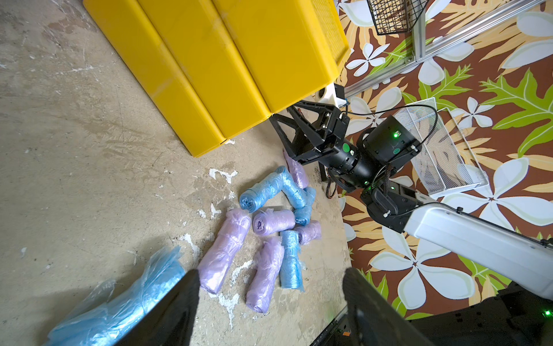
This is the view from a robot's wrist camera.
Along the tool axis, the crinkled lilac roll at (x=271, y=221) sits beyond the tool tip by two hundred eight millimetres.
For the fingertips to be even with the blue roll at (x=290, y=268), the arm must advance one hundred eighty-seven millimetres.
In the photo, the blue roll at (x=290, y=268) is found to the right of the gripper.
